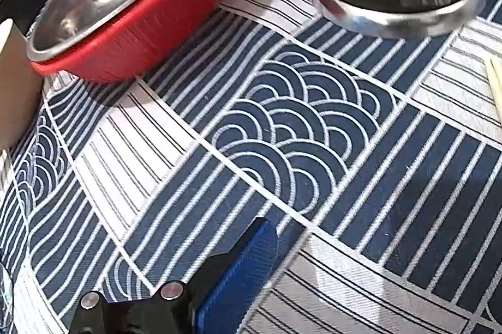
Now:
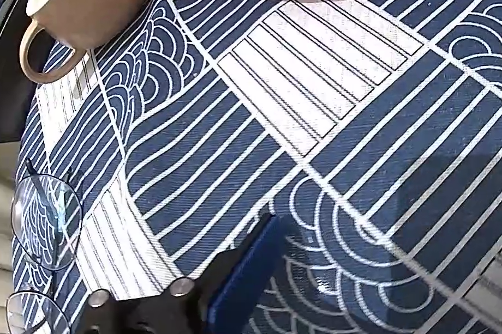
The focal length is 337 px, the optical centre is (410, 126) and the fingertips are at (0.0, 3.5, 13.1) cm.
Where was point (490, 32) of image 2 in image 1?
[249, 118]
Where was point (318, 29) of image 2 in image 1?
[130, 132]
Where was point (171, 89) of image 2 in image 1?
[50, 187]
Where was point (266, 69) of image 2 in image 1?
[100, 170]
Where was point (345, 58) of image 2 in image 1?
[144, 157]
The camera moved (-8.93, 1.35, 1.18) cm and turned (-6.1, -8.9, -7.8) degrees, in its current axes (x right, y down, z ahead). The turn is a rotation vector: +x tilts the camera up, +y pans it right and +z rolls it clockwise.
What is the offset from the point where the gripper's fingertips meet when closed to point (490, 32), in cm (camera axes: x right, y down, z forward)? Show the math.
Match in image 1: (249, 118)
Lens distortion: too large to triangulate
Estimated depth: about 14.8 cm
Right of the camera: about 3.7 cm
Down from the camera: about -4.3 cm
From the fingertips = (right, down, depth) - fingertips = (3.7, -4.3, 14.8) - (0.0, 3.5, 13.1) = (3.7, -7.8, 1.7) cm
Between the fingers? no
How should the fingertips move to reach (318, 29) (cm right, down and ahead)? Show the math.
Match in image 1: (130, 132)
Lens distortion: too large to triangulate
Estimated depth: about 15.1 cm
Right of the camera: about -4.4 cm
Down from the camera: about -4.7 cm
From the fingertips = (right, down, depth) - fingertips = (-4.4, -4.7, 15.1) - (0.0, 3.5, 13.1) = (-4.4, -8.2, 2.0) cm
Between the fingers? no
